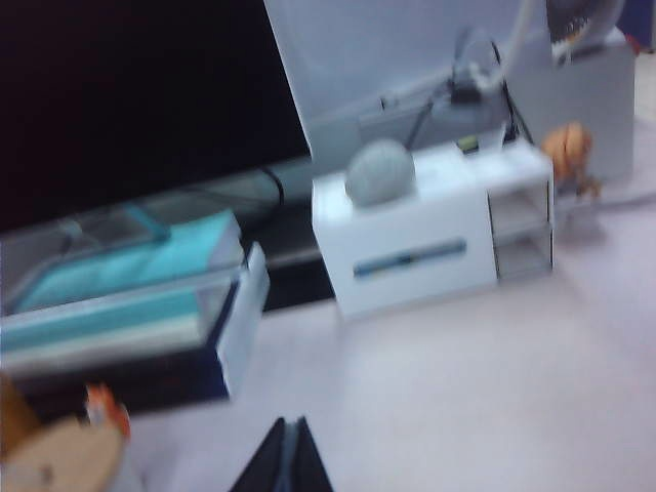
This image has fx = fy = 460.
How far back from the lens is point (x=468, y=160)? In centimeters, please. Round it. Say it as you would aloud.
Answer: fifty-one centimetres
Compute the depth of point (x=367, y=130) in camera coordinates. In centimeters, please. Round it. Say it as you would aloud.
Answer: fifty-nine centimetres
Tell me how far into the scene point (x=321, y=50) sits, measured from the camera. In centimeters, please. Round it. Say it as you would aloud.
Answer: fifty-nine centimetres
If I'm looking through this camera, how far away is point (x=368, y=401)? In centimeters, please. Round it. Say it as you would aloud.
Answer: forty-two centimetres
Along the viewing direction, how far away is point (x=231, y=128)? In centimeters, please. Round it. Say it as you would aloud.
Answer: forty-four centimetres
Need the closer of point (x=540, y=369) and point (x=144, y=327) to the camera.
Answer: point (x=540, y=369)
